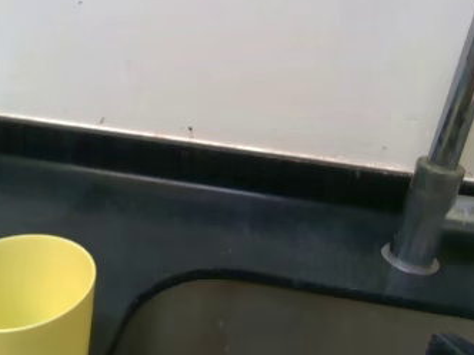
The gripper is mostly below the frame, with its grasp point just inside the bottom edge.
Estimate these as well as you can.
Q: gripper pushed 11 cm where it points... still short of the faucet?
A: yes
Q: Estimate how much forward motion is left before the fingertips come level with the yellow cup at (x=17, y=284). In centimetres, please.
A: It's 14.3 cm.
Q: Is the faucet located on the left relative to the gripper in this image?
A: no
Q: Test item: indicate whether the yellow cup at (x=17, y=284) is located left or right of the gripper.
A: From what I can see, left.
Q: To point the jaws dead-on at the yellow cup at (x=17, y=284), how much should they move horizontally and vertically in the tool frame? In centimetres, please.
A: Shift 10.8 cm left and 10.7 cm down.
